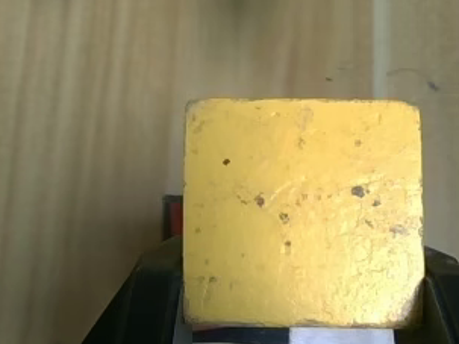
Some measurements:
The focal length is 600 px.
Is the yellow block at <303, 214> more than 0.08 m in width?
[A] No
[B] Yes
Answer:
A
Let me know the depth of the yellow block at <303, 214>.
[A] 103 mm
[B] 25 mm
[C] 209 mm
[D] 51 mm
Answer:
A
